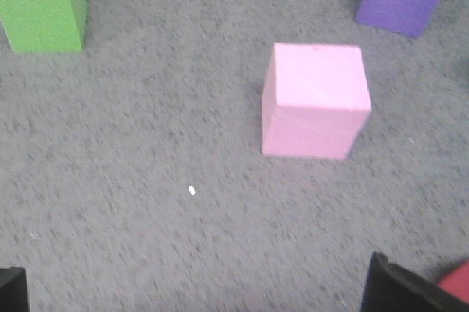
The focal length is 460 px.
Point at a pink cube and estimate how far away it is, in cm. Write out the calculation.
Pixel: (315, 97)
Edge pixels: (314, 156), (319, 45)
Size in the image = √((319 - 314)² + (156 - 45)²) = 111 px
Real size ≈ 8.0 cm
Depth = focal length · real size / size in the image = 460 · 8.0 / 111 = 33.2 cm
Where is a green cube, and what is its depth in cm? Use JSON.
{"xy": [42, 14], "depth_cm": 38.0}
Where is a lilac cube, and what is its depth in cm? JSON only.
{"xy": [399, 8], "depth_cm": 41.0}
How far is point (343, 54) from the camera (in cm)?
33.1
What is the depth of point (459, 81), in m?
0.401
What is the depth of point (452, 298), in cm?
7.9
